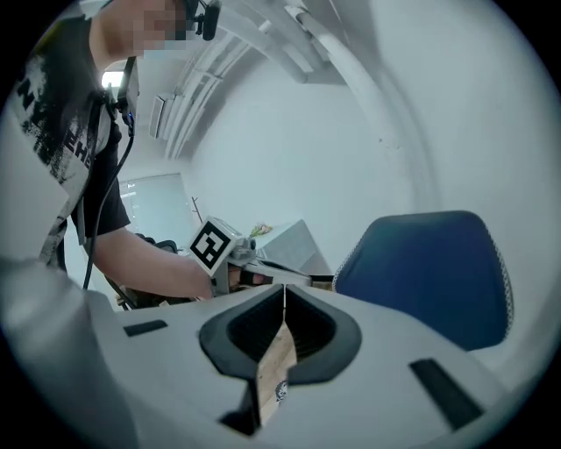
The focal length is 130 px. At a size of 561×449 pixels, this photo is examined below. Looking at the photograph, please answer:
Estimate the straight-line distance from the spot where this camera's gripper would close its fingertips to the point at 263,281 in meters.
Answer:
0.075

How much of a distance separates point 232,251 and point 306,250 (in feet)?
3.721

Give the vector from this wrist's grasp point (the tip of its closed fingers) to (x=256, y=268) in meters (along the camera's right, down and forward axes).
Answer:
(-0.029, 0.011, 0.069)

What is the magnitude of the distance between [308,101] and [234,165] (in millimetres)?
1191

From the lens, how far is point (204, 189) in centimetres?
230.8

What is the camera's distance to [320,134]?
0.992m

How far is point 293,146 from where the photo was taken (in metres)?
1.159

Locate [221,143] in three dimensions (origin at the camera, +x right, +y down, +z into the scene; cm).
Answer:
(-91.6, -119.1, 171.1)

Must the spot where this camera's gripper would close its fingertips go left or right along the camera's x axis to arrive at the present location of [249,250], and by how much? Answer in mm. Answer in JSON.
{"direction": "left", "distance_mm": 49}

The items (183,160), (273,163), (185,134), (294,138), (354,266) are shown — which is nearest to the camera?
(354,266)

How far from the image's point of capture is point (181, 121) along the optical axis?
152.8 centimetres

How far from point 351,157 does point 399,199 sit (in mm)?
649

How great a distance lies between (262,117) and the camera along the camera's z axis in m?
1.230

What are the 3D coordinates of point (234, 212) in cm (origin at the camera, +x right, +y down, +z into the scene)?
(-72.8, -15.4, 193.9)

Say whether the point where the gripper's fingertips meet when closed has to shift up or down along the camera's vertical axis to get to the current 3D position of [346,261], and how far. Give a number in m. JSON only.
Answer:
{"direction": "down", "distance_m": 0.065}

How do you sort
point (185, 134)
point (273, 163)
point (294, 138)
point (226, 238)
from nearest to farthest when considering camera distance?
point (226, 238) < point (294, 138) < point (273, 163) < point (185, 134)

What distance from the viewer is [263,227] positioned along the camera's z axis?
1.312 metres

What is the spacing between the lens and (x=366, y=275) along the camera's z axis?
310 millimetres

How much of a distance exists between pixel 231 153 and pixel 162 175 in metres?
1.811

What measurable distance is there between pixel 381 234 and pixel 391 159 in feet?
1.169

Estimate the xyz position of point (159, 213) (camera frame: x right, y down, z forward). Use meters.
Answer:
(-2.328, -0.176, 1.988)

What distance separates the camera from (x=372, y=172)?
2.856ft

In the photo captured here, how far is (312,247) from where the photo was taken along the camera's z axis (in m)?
1.327

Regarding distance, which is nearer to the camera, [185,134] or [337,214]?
[337,214]

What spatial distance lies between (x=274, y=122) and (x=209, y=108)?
5.246ft

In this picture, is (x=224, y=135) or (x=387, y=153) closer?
(x=387, y=153)

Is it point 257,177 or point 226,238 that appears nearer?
point 226,238
